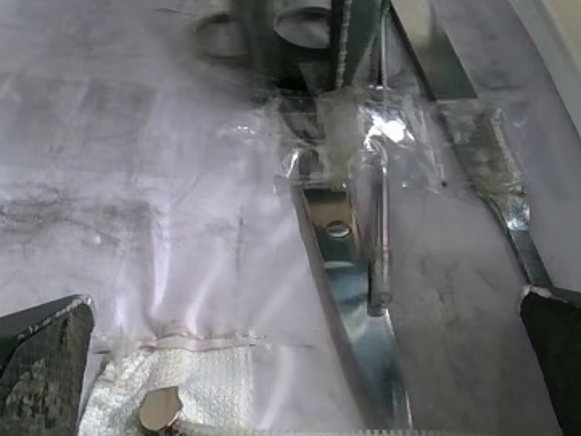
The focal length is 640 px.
From where this photo was taken, how far away is the scissors near <296, 24>?
1) 36.0 cm 2) 4.5 cm 3) 18.0 cm 4) 9.0 cm
Answer: 3
Please tell me whether pixel <144, 174> or pixel <156, 71> is farther from the camera.
1) pixel <156, 71> 2) pixel <144, 174>
Answer: 1
Between the scissors near <296, 24> and pixel <255, 309>, how far is it?
1) 6.5 cm 2) 9.8 cm 3) 22.1 cm 4) 14.7 cm
Answer: 2
Say the depth of pixel <272, 139>.
1) 14.5 cm 2) 4.1 cm 3) 7.7 cm
Answer: 1
